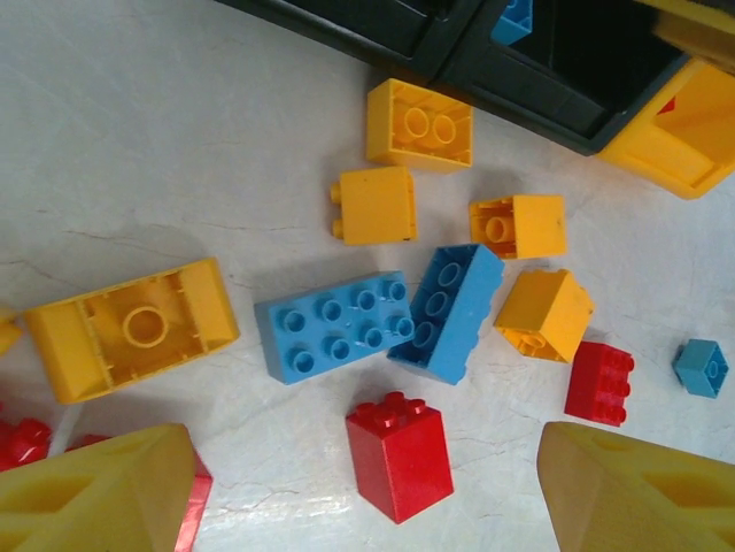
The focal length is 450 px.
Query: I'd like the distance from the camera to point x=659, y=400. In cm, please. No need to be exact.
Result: Approximately 34cm.
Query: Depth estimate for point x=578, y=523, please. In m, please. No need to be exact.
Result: It's 0.08m away.
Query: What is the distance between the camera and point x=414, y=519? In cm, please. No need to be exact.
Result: I'd say 23cm.
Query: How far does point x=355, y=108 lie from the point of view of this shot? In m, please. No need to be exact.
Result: Around 0.21m.
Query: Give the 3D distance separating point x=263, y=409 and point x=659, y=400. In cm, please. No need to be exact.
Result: Somewhere around 32cm.
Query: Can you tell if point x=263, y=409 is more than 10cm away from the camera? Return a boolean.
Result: true
